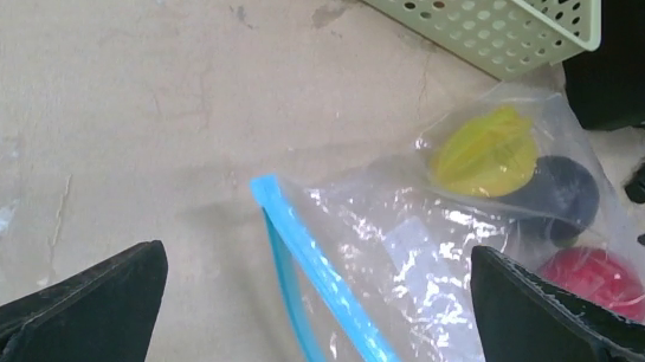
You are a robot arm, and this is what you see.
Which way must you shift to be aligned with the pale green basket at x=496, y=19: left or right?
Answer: right
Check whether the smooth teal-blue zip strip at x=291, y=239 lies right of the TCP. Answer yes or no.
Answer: no
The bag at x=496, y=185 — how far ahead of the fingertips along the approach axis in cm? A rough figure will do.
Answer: 14cm
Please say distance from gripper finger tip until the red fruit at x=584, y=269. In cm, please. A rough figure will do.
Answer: 27cm
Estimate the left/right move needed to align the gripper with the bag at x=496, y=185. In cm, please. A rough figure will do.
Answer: right by 11cm
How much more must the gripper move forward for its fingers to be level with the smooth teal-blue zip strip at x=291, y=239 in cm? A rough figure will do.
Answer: 6cm
